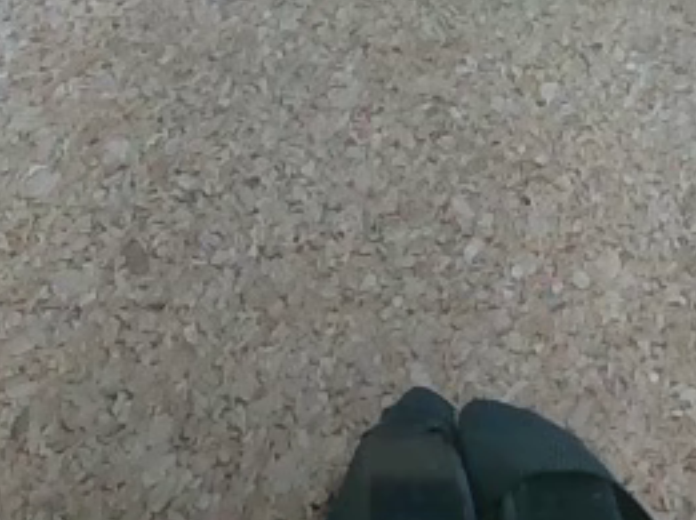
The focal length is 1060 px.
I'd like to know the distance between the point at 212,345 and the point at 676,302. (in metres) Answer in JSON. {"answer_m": 0.051}
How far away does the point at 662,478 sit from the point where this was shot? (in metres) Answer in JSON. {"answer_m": 0.104}
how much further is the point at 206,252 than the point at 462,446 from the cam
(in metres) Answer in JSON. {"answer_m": 0.022}
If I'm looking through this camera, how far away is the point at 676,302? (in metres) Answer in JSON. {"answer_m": 0.116}
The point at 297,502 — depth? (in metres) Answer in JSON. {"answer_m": 0.100}
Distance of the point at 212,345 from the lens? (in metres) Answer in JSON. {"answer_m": 0.109}
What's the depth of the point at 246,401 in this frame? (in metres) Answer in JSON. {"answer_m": 0.106}
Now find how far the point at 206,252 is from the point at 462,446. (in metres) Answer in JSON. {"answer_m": 0.038}
